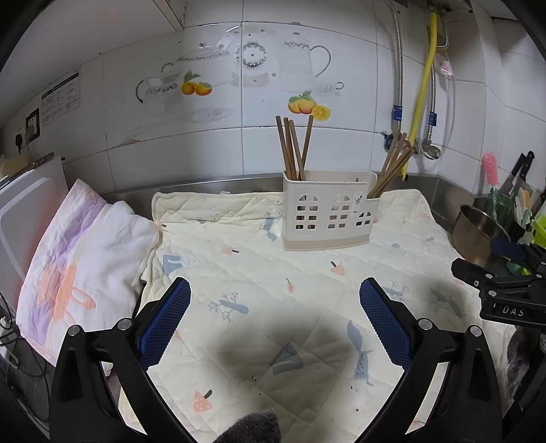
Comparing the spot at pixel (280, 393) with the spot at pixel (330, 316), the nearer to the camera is the spot at pixel (280, 393).
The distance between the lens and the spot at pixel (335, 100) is 0.413 m.
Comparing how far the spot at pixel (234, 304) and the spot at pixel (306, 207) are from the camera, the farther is the spot at pixel (306, 207).
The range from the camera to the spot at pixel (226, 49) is 0.318 m.
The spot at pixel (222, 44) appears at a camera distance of 0.310 m.
